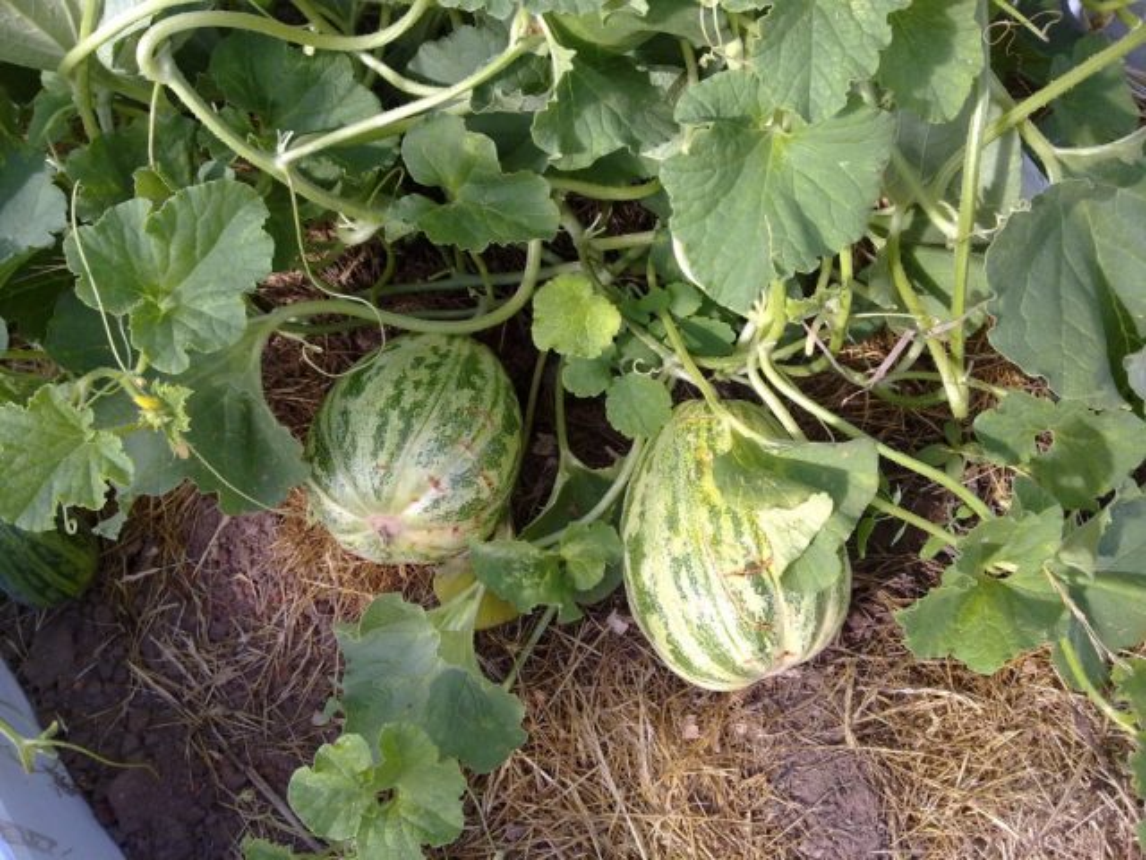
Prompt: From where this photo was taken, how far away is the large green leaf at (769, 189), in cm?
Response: about 109.9 centimetres

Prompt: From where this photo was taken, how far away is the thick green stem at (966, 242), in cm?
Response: about 118.4 centimetres

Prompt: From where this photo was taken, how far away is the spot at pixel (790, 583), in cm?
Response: about 118.7 centimetres

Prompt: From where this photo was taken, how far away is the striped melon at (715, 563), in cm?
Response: about 123.3 centimetres

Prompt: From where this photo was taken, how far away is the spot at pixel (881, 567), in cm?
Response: about 140.9 centimetres

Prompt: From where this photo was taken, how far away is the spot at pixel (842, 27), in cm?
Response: about 103.5 centimetres

